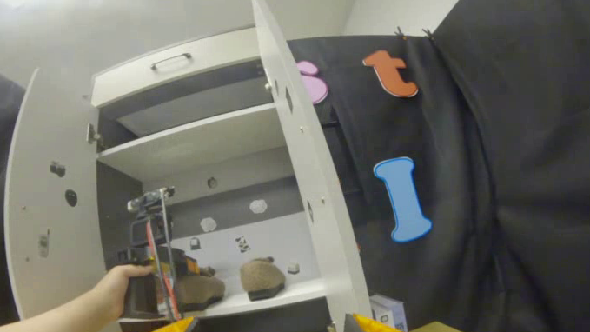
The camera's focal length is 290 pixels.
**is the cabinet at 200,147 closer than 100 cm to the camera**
yep

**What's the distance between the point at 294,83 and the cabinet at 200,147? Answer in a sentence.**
The 3D distance between the point at 294,83 and the cabinet at 200,147 comes to 48.4 cm.

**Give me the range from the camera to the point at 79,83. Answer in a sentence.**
The z-distance from the camera to the point at 79,83 is 54.3 cm.

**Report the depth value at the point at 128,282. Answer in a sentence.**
From the lens, the point at 128,282 is about 31.6 cm away.

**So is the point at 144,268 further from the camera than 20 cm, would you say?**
yep

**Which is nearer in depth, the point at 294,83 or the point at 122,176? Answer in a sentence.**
Of the two, the point at 294,83 and the point at 122,176, the one nearest the camera is the point at 294,83.

